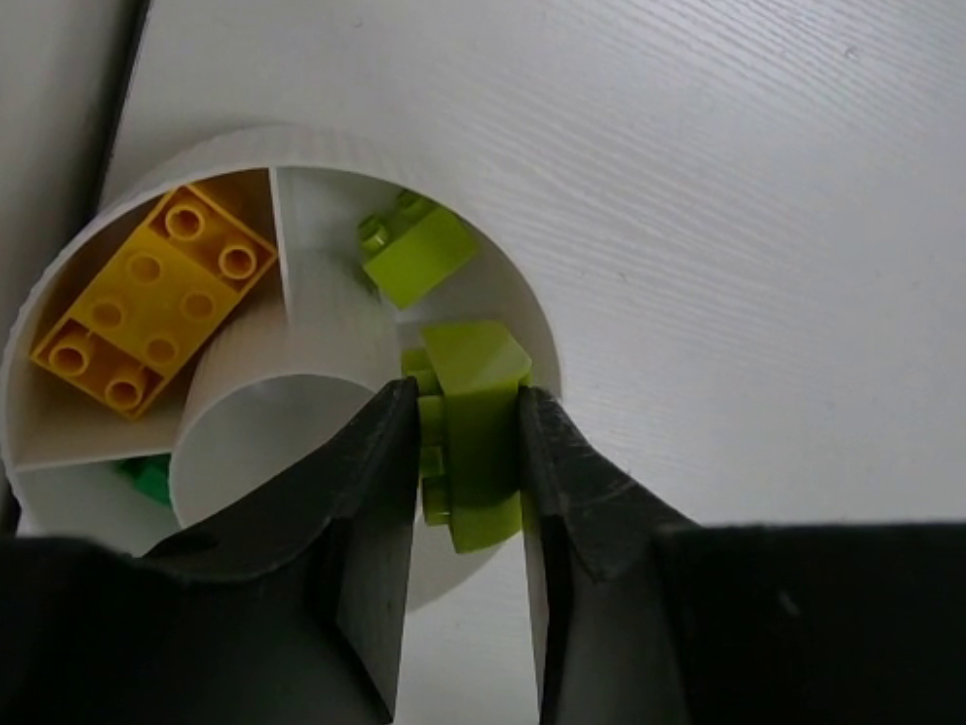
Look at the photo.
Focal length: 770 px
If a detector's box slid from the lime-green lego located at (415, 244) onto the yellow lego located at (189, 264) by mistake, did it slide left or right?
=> left
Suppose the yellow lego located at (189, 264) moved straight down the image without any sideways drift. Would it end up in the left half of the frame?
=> yes
